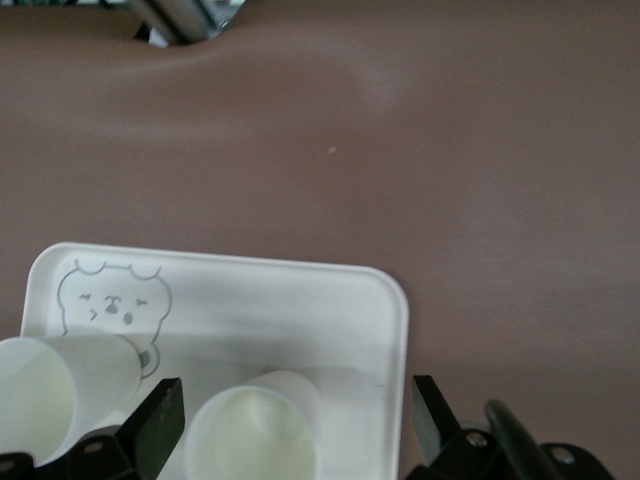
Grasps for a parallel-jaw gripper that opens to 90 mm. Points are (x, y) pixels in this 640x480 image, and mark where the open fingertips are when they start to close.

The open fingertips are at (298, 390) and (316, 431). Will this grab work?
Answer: No

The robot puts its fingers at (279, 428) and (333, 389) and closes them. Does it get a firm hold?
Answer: Yes

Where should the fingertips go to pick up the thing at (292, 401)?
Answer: [[288, 410], [317, 383]]

